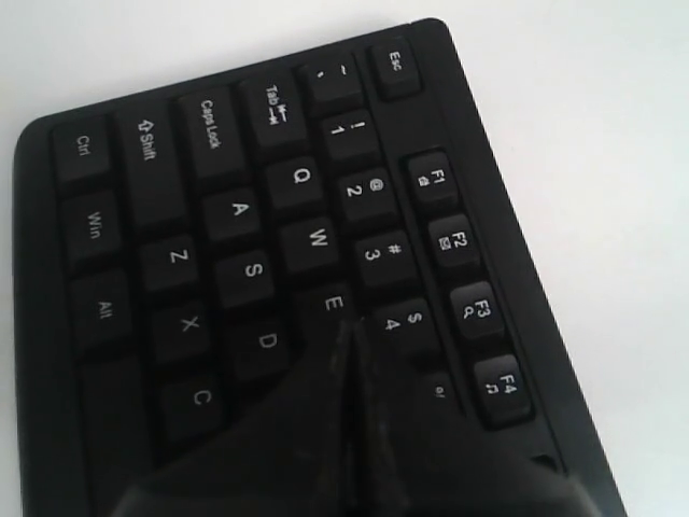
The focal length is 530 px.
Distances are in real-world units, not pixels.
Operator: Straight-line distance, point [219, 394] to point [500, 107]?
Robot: Roughly 12.3 centimetres
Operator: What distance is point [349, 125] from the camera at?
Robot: Roughly 15.4 centimetres
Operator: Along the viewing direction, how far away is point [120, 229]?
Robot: Roughly 14.9 centimetres
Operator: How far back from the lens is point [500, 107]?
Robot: Roughly 17.4 centimetres
